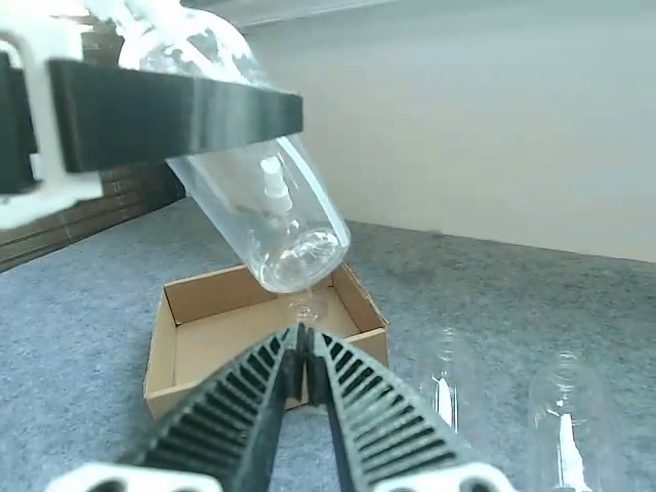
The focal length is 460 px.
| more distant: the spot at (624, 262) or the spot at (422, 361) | the spot at (624, 262) |
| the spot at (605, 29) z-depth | 346 mm |
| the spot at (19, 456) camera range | 294 mm |
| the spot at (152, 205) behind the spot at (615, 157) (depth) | 350 mm |
